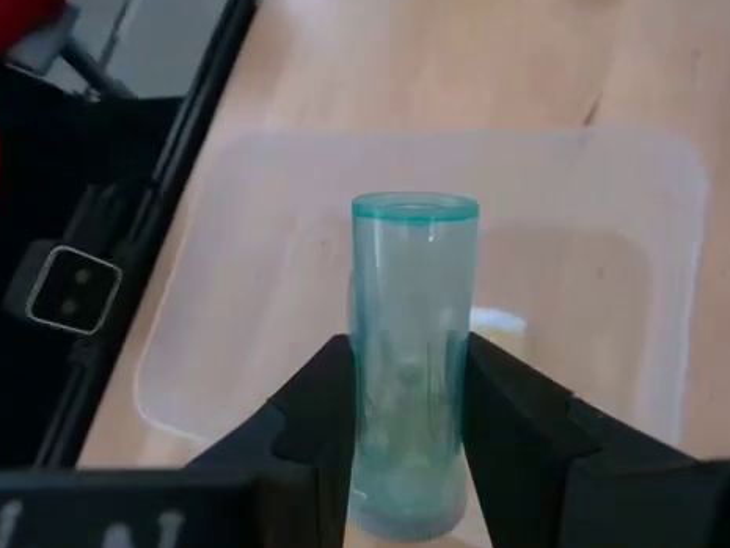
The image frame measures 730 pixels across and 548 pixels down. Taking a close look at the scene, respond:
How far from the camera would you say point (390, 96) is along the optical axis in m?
0.279

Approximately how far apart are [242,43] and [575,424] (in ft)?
1.170

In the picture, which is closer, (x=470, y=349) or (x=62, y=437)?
(x=470, y=349)

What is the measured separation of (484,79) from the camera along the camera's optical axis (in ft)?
0.846

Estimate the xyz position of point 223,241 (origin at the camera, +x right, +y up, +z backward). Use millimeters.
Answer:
(-82, 19, -296)

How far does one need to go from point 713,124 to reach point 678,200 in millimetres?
35

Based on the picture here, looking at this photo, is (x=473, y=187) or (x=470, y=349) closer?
(x=470, y=349)

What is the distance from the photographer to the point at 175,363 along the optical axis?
283 mm

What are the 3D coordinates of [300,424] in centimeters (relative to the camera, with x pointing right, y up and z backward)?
(-0.9, -2.0, -6.7)

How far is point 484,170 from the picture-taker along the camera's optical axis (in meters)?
0.241

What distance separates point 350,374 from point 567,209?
0.545ft

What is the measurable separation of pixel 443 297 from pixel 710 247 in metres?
0.157

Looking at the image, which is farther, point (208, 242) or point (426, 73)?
point (208, 242)

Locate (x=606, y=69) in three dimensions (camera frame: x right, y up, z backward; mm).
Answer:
(111, 93, -232)

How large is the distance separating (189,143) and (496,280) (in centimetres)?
22.5

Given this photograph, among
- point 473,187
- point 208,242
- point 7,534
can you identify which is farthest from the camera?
point 208,242

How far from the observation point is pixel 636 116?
8.63 inches

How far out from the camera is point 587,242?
211mm

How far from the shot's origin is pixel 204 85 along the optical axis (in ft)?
1.128

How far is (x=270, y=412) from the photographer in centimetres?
7.1

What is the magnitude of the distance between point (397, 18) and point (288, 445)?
290 mm

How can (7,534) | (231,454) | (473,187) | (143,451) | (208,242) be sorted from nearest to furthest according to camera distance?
1. (7,534)
2. (231,454)
3. (473,187)
4. (143,451)
5. (208,242)

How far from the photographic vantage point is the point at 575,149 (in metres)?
0.226
